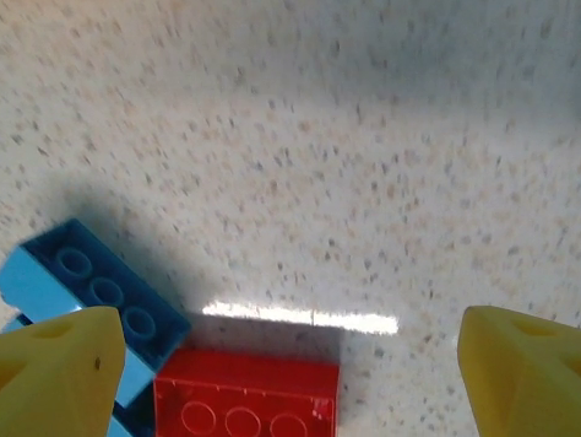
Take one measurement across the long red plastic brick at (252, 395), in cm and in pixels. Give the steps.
True span ≈ 6.4 cm
Endpoints: (156, 395), (336, 395)
Span in pixels = 336 - 156 = 180 px
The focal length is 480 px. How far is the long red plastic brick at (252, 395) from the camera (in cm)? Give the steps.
Distance from the camera = focal length · true span / span in pixels = 480 · 6.4 / 180 = 17.1 cm
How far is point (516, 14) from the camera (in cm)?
14.8
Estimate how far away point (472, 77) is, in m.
0.15
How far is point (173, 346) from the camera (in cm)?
17.2
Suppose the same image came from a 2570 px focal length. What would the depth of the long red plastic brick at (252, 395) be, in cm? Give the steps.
Distance from the camera = focal length · true span / span in pixels = 2570 · 6.4 / 180 = 91.4 cm
